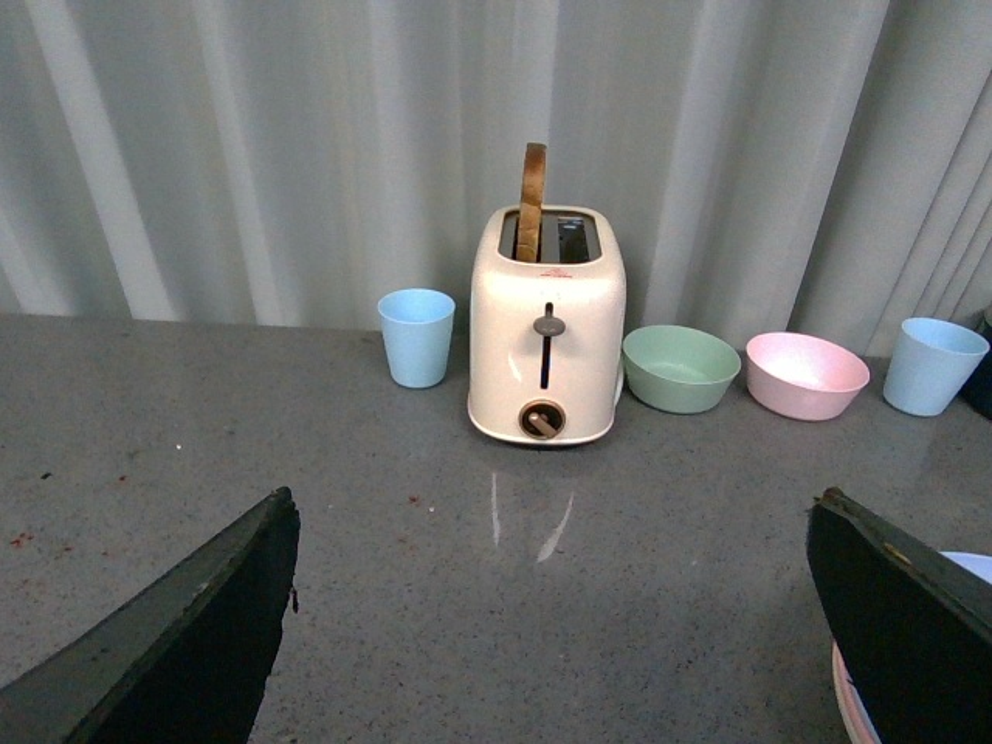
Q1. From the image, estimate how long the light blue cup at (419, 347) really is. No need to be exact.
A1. About 106 mm.

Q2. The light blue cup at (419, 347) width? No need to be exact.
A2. About 66 mm.

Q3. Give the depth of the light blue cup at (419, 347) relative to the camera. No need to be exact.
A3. About 614 mm.

